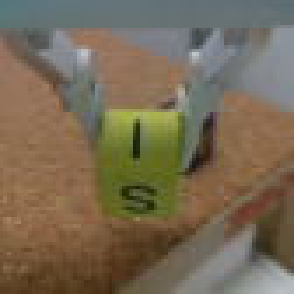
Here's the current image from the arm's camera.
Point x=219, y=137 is 0.0 centimeters above the table.
